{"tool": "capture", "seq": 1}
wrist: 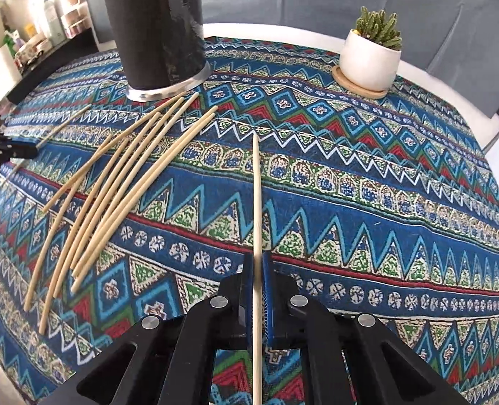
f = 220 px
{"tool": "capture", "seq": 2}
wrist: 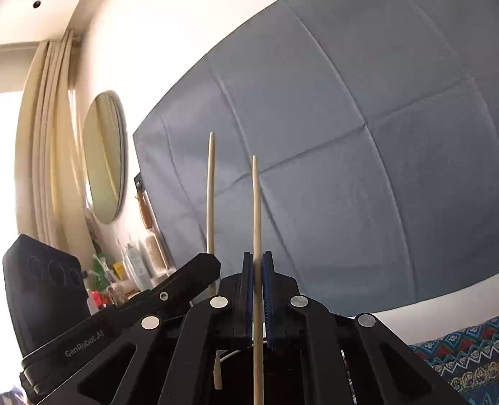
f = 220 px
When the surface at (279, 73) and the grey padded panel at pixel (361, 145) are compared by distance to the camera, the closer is the grey padded panel at pixel (361, 145).
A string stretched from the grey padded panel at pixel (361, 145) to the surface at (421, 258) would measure 19.8 cm.
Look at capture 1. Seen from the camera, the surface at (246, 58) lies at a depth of 27.0 cm.
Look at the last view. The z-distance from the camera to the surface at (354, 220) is 30.8 cm.
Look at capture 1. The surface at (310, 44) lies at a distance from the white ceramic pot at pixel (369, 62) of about 24.2 cm.
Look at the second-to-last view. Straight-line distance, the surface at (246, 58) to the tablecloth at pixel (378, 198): 25.8 cm.
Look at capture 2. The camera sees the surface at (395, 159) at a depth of 25.7 cm.
